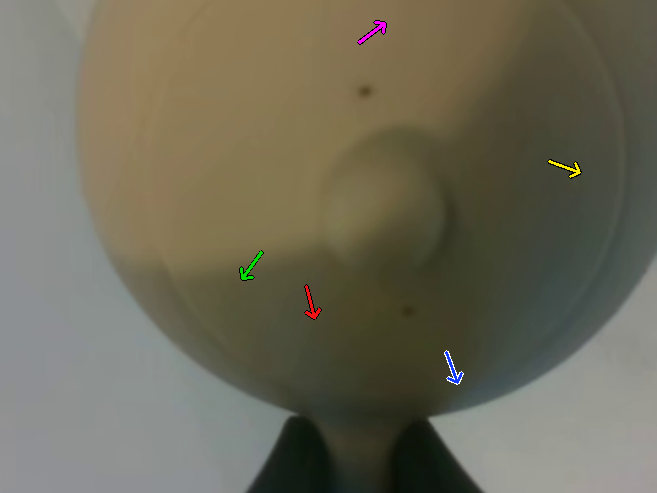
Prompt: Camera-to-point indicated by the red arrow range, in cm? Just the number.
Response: 10.2

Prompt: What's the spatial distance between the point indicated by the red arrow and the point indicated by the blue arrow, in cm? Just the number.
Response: 2.4

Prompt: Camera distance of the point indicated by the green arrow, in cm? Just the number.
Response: 10.1

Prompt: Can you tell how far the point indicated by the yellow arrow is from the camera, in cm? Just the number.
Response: 9.8

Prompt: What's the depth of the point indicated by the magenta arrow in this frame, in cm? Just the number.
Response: 8.8

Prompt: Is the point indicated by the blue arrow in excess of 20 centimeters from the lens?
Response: No.

